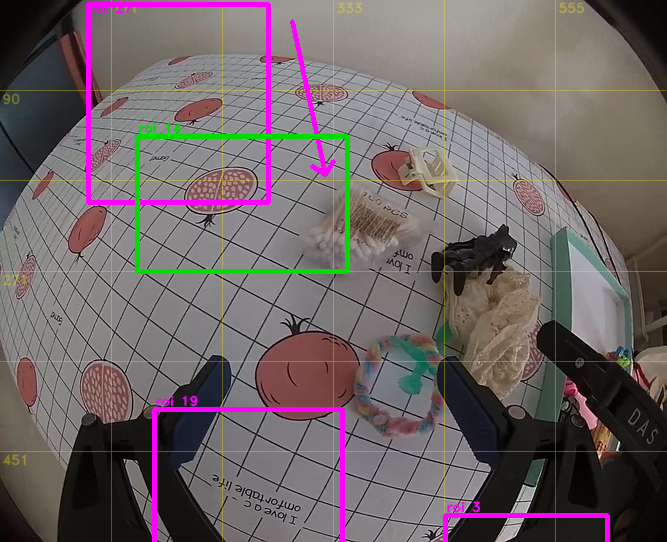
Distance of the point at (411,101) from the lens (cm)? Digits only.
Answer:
29.7
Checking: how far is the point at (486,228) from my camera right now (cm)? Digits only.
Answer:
22.6
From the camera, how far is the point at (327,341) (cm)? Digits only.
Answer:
17.4
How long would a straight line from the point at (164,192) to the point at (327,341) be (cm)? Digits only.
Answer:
21.4
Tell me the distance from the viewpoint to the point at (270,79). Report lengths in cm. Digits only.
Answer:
29.0
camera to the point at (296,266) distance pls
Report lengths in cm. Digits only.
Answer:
19.0
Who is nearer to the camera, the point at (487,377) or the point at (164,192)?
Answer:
point at (487,377)
